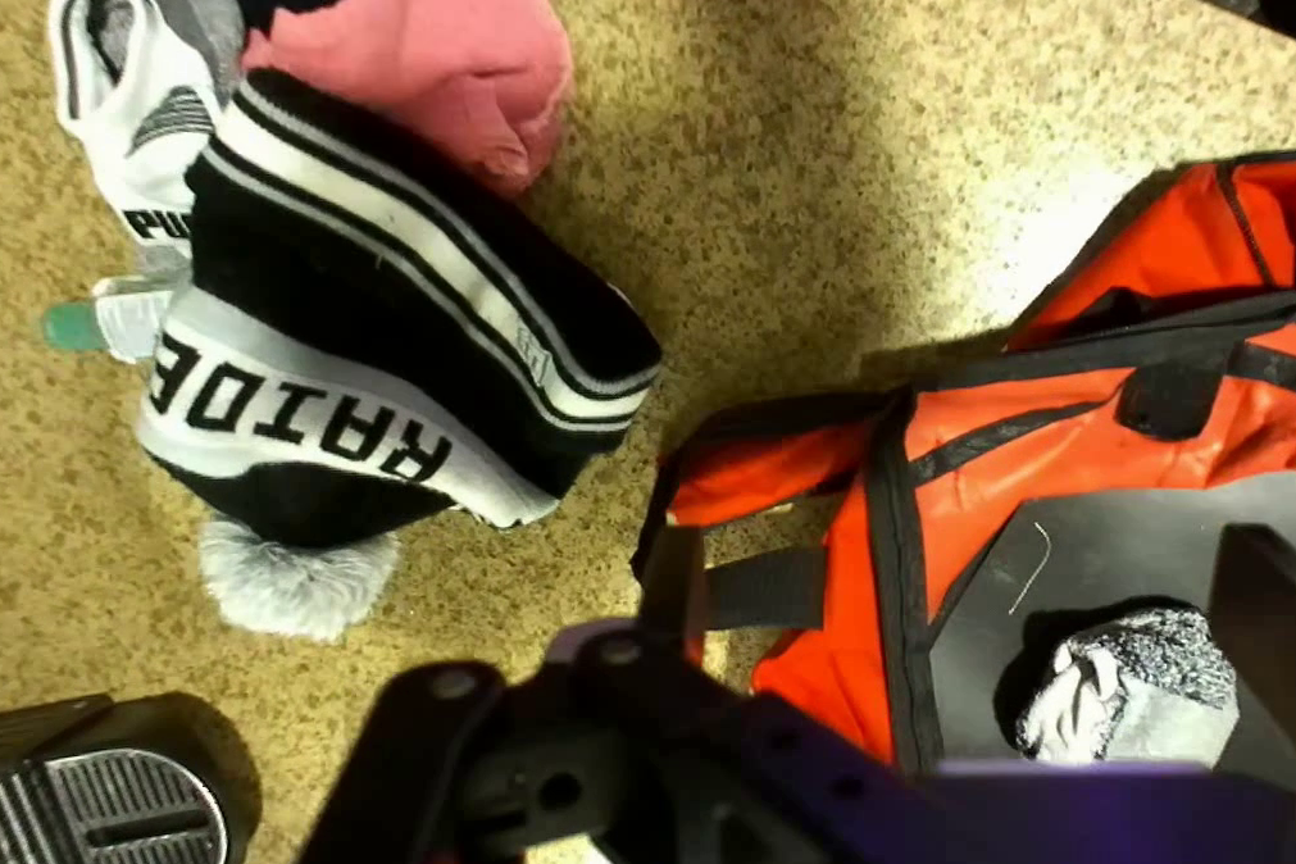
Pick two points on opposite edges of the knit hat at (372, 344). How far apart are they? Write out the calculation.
Physical size ~ 20.4 cm
Edge pixels: (208, 578), (482, 190)
Size in pixels = sqrt((482 - 208)**2 + (578 - 190)**2) = 475 px
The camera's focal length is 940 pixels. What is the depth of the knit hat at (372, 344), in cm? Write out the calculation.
Distance = focal length * physical size / size in pixels = 940 * 20.4 / 475 = 40.4 cm
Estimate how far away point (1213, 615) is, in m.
0.16
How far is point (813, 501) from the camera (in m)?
0.46
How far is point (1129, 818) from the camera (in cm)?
9.0
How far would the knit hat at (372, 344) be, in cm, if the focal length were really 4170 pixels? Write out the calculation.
Distance = focal length * physical size / size in pixels = 4170 * 20.4 / 475 = 179.1 cm
